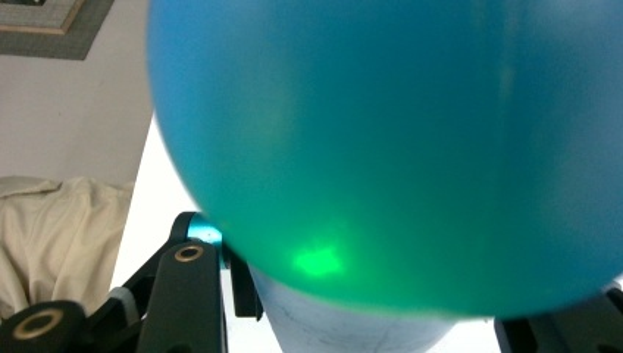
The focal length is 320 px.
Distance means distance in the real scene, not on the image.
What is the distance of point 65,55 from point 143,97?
0.371m

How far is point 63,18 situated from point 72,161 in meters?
0.633

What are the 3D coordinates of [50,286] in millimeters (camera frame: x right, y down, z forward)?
(-262, 111, 320)

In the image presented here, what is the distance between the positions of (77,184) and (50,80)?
3.305 feet

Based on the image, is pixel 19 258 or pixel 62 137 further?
pixel 62 137

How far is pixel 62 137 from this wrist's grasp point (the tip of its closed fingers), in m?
1.169

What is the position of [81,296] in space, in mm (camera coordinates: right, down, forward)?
(-233, 122, 321)

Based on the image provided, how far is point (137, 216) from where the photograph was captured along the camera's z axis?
230 millimetres

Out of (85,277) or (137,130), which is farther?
(137,130)

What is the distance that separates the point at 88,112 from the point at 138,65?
238 millimetres

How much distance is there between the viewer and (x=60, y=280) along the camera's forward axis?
31.4 cm

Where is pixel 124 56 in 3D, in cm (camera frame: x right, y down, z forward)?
(-67.3, -43.1, 114.3)

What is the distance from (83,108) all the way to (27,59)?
0.326 meters

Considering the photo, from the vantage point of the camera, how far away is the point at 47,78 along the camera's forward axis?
108.0cm

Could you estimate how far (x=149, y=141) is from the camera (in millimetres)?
262

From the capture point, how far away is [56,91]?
1.056 meters

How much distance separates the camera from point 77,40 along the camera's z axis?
1.170m

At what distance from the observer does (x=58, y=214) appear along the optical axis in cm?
32.9

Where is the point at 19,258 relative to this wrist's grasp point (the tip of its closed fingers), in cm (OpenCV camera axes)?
(-29.4, 7.4, 19.9)

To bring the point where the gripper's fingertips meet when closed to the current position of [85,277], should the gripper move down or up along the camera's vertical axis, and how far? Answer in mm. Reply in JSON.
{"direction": "down", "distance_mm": 95}

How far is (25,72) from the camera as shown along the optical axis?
1.088 meters

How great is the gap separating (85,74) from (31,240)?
1020mm

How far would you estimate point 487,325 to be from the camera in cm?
20.7
